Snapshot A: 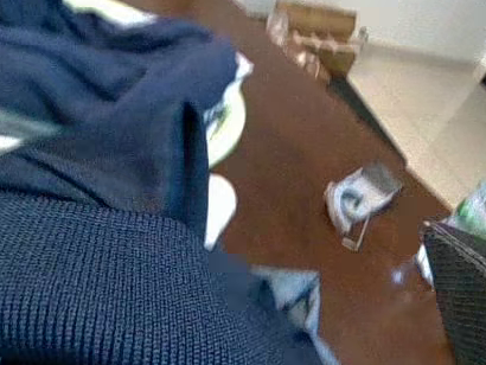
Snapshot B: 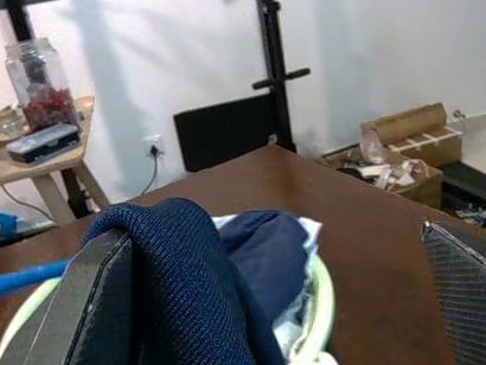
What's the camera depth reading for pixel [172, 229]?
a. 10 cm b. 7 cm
a
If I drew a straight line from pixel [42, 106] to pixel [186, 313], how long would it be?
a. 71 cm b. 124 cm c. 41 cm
b
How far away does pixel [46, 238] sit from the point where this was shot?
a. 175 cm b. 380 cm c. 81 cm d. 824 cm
c
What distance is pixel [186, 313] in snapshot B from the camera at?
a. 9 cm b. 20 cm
a
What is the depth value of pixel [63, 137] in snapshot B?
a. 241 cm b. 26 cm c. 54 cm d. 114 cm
d
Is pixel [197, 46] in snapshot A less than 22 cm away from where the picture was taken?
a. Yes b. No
b
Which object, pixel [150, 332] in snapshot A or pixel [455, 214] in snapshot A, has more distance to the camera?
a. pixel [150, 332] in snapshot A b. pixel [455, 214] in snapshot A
b
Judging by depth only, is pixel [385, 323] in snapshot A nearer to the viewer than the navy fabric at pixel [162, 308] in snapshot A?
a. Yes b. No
b
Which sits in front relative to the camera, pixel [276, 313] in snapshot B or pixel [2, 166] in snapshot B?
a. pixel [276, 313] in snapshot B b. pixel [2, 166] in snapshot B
a
